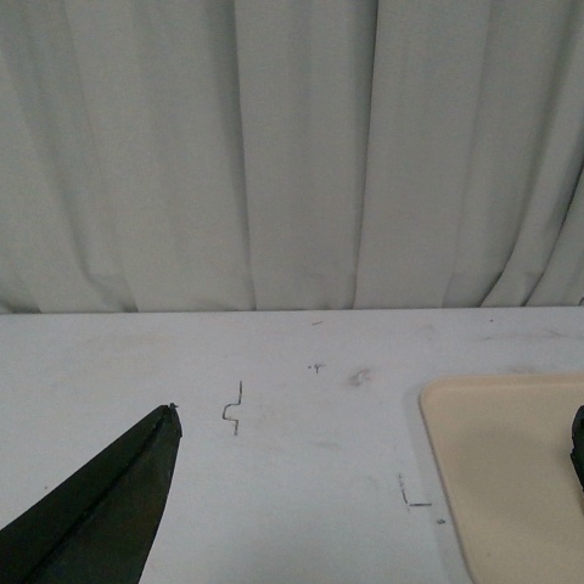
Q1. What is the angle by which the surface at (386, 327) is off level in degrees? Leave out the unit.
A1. 0

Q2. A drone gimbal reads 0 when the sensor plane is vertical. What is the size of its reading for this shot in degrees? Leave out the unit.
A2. 29

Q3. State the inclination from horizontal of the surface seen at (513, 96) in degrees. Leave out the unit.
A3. 85

